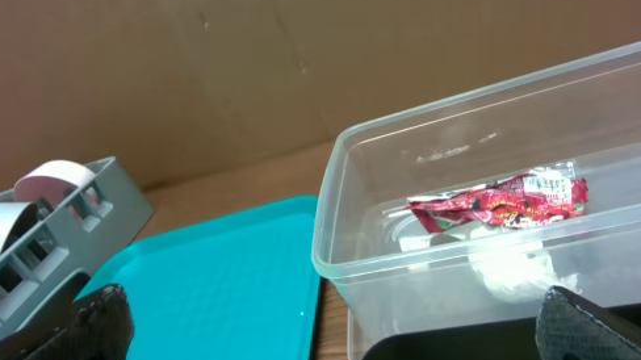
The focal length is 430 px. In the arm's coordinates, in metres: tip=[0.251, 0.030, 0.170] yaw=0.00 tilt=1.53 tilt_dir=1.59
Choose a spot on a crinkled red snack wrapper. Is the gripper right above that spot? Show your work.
Crinkled red snack wrapper: at (539, 199)
Where the gripper would land: below the image
Error right in the image: about 0.107 m
Error up in the image: about 0.197 m
Image right, in the arm's axes = (cos(yaw), sin(yaw)) = (cos(0.00), sin(0.00)) = (1.000, 0.000)
Image up, in the arm's axes = (-sin(yaw), cos(yaw)) = (0.000, 1.000)
Move = error right * image right + error up * image up = 0.107 * (1.000, 0.000) + 0.197 * (0.000, 1.000) = (0.107, 0.197) m
New position = tip + move = (0.251, 0.030) + (0.107, 0.197) = (0.358, 0.227) m
Length of the move = sqrt(0.107^2 + 0.197^2) = 0.224 m
Lined up (within 0.02 m)? 0.224 >= 0.02, so no
